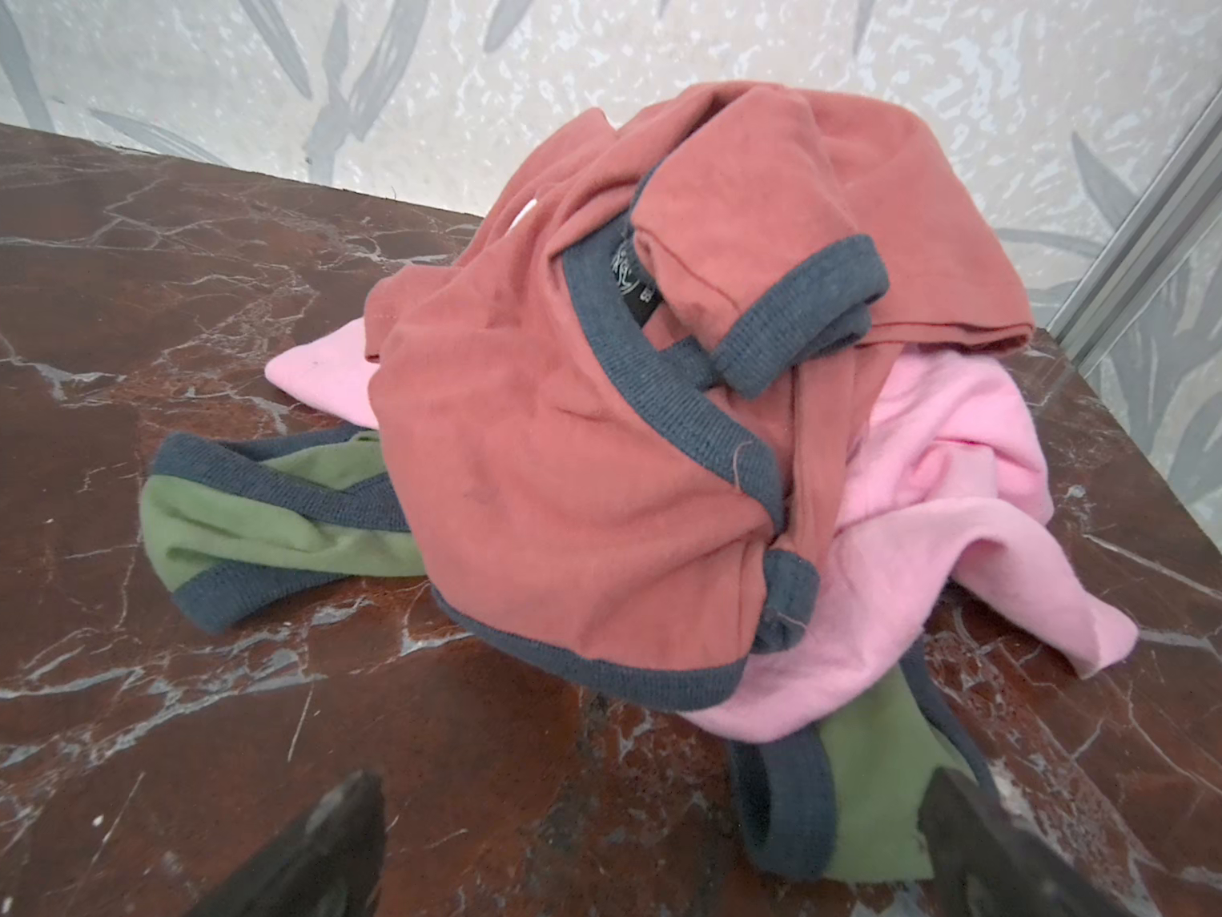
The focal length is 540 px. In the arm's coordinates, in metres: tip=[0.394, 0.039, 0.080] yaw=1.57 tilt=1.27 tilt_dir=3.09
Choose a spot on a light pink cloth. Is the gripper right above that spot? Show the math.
Light pink cloth: at (952, 535)
Where the gripper would land: (602, 891)
Offset right in the image ≈ 0.084 m
Offset up in the image ≈ 0.061 m
Image right, in the arm's axes = (cos(yaw), sin(yaw)) = (cos(1.57), sin(1.57)) = (0.001, 1.000)
Image up, in the arm's axes = (-sin(yaw), cos(yaw)) = (-1.000, 0.001)
Move = offset right · image right + offset up · image up = 0.084 · (0.001, 1.000) + 0.061 · (-1.000, 0.001) = (-0.061, 0.084) m
New position = tip + move = (0.394, 0.039) + (-0.061, 0.084) = (0.333, 0.123) m
Distance to move = √((-0.061)² + 0.084²) = 0.104 m
Lined up (within 0.02 m)? 0.104 ≥ 0.02, so no
